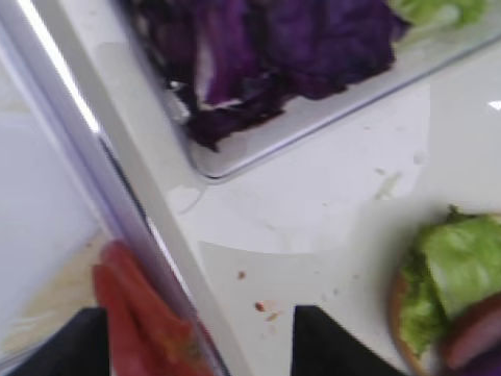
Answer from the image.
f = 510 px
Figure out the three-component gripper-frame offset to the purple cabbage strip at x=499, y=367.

Right by 135 millimetres, down by 73 millimetres and forward by 87 millimetres.

